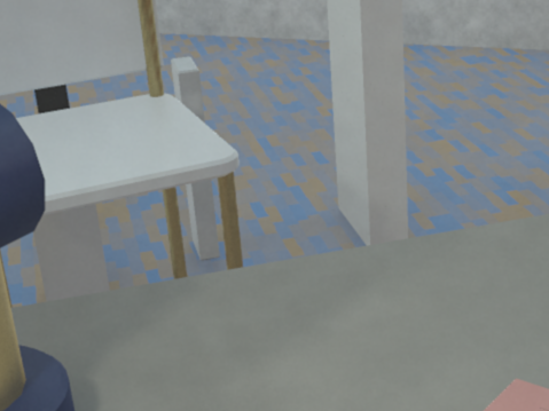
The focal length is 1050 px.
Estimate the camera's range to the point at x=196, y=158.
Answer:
Somewhere near 6 ft.
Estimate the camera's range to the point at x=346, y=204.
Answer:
Somewhere near 8 ft.
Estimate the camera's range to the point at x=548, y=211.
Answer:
Somewhere near 8 ft.
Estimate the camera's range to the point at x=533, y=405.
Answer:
Somewhere near 2 ft.
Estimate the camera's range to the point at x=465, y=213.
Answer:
Somewhere near 8 ft.
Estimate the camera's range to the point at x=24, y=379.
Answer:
Somewhere near 2 ft.
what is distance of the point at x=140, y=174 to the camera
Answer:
5 ft.
